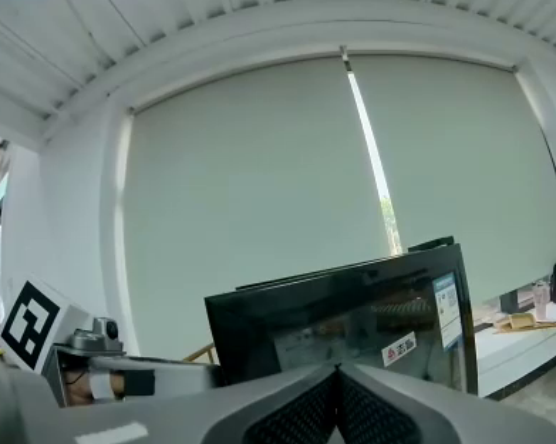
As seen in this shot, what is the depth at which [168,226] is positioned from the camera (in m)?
1.472

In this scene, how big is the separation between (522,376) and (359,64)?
8.804 ft

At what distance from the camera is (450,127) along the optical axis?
1.231 meters

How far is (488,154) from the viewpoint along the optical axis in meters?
1.130

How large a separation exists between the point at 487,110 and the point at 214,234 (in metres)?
2.335

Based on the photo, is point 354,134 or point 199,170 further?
point 199,170

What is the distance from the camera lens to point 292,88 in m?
1.514

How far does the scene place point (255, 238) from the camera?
51.73 inches

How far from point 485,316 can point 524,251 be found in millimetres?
616

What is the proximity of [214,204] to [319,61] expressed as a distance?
1339 mm

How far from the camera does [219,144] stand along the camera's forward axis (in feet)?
4.978

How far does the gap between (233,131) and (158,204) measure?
2.342 ft

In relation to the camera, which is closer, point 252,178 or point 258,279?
point 258,279

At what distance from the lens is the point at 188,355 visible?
1259 millimetres

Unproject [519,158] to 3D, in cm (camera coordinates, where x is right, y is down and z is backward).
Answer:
(188.7, -64.8, -106.7)

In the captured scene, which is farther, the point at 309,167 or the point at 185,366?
the point at 309,167

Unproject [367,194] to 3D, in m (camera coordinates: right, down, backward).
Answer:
(0.529, -0.182, -1.233)

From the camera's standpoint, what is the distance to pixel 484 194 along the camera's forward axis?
1.076 m

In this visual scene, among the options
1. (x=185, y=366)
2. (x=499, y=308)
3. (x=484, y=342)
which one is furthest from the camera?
(x=499, y=308)

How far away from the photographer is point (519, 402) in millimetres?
516

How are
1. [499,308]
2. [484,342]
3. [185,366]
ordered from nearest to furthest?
[185,366] < [484,342] < [499,308]

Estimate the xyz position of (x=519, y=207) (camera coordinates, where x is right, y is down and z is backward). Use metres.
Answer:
(1.768, -0.213, -0.994)

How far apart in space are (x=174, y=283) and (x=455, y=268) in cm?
151.1
